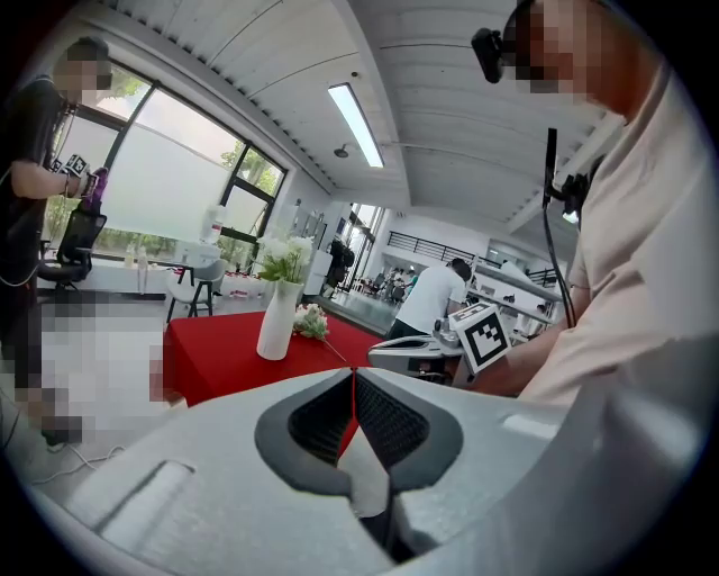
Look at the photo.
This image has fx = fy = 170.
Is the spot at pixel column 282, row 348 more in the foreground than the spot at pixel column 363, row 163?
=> Yes.
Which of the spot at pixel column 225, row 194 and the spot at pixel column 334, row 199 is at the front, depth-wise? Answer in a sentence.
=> It looks like the spot at pixel column 225, row 194 is nearer.
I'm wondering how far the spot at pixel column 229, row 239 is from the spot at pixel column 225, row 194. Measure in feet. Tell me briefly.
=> Just about 2.6 ft.
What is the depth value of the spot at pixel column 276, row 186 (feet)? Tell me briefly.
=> 9.4 ft from the camera.
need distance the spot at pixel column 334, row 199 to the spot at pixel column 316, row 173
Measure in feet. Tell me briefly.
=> Somewhere around 2.7 ft.
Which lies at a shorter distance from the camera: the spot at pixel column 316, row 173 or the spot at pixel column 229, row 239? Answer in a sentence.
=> The spot at pixel column 229, row 239 is closer.
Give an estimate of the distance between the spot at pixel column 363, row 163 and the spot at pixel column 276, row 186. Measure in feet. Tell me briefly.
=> Estimated: 5.5 ft.
